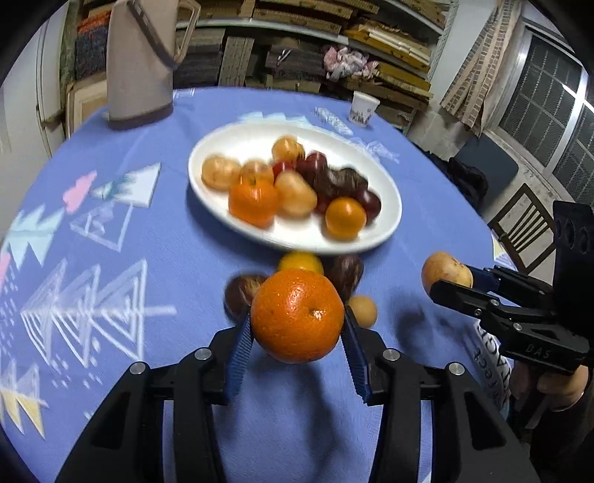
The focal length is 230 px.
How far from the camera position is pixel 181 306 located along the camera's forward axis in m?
0.156

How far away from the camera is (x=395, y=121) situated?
1.376 m

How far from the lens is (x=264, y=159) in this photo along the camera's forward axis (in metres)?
0.293

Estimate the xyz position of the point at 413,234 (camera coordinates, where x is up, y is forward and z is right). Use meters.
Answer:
(0.024, 0.276, 0.153)

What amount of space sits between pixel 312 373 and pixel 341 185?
167 millimetres

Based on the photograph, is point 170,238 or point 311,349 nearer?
point 311,349

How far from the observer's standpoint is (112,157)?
9.84 inches

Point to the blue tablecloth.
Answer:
[156, 260]

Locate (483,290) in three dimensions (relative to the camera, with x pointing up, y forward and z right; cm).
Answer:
(-3.3, 15.0, 16.3)

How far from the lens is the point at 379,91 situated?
115.3 centimetres

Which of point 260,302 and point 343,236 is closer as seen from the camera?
point 260,302

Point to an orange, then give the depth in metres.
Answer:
(297, 316), 0.092 metres

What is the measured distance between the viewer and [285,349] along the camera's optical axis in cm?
9.1

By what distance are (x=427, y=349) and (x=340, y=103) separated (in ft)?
2.476

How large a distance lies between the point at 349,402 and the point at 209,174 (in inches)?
9.39

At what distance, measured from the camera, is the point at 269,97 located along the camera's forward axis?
0.524 m

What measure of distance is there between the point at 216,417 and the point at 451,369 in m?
0.138

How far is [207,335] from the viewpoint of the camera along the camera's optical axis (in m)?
0.148

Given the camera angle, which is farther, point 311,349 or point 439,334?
point 439,334
